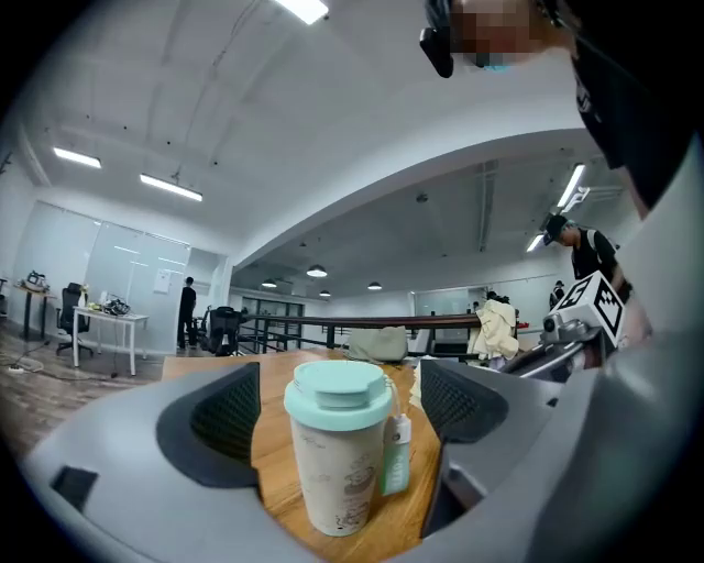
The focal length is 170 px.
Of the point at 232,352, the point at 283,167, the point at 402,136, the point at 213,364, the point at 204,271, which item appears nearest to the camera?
the point at 213,364

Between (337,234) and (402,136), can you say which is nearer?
(402,136)

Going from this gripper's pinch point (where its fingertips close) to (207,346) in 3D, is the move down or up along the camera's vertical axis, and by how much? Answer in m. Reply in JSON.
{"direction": "down", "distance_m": 0.912}

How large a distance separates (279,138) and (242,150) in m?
0.788

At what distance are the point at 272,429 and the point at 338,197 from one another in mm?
1801

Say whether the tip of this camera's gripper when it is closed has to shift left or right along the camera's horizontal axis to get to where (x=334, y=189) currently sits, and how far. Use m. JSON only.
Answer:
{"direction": "left", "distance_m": 0.168}

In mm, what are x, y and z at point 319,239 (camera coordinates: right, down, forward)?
(-877, -1255, 4727)

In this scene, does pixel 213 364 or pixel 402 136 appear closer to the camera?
pixel 213 364

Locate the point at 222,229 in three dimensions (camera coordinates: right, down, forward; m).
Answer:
(-3.097, -1.293, 3.390)

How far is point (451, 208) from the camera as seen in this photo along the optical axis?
326.2 centimetres

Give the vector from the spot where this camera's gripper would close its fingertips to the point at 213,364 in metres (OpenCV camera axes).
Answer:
(-0.610, 0.314, 0.462)

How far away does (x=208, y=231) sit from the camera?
123.03 inches

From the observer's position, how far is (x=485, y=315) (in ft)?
2.289

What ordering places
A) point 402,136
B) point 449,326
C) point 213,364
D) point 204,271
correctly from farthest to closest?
point 204,271
point 402,136
point 449,326
point 213,364

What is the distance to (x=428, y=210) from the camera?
344.1 centimetres

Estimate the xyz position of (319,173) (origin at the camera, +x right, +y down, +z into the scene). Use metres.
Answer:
(-0.403, -1.466, 1.983)

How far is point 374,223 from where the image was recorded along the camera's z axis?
4062mm

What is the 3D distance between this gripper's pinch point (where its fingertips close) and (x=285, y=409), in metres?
0.393

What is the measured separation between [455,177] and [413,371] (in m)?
3.392

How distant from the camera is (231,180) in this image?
111.13 inches

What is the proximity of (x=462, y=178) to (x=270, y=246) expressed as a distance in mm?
3724

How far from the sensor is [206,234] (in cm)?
308.5

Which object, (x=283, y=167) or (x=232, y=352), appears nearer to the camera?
(x=232, y=352)

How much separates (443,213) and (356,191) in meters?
3.047

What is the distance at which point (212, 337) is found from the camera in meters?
1.971

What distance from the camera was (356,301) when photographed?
6.644m

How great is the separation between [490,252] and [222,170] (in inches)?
310.62
